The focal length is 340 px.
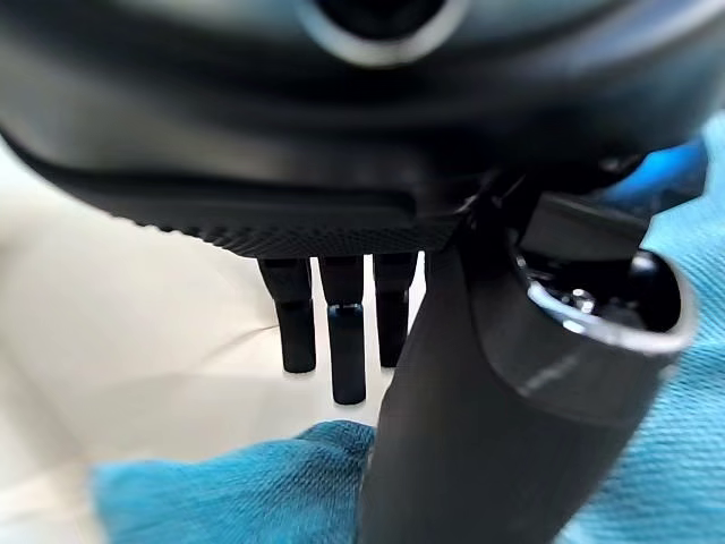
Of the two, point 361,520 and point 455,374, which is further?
point 361,520

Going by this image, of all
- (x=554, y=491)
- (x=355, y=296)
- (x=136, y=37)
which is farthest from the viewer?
(x=355, y=296)

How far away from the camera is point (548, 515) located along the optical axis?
61 millimetres

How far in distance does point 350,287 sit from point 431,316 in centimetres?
6.4

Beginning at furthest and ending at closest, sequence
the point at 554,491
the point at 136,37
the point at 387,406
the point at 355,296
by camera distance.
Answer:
the point at 355,296 > the point at 387,406 > the point at 554,491 > the point at 136,37

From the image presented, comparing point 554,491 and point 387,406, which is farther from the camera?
point 387,406

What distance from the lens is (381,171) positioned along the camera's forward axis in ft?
0.171

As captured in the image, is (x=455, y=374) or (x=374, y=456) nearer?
(x=455, y=374)

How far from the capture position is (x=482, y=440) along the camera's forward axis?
6.0cm

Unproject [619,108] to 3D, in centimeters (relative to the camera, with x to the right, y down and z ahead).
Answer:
(3.2, -2.4, 4.6)

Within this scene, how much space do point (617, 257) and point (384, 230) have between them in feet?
0.130

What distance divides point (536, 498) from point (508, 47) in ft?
0.226

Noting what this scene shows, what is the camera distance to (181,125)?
0.149 ft

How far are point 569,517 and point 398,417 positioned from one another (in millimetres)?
36

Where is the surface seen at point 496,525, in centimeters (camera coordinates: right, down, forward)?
(2.2, 4.5, 6.5)

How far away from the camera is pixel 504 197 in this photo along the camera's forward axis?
5.8cm

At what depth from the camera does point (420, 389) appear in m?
0.070

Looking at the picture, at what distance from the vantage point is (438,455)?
6.8 centimetres

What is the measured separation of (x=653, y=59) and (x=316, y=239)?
58mm

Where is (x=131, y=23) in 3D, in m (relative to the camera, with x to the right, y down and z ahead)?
(-0.027, -0.029, 0.037)

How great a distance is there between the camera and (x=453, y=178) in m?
0.054

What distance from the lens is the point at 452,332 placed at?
2.44 inches
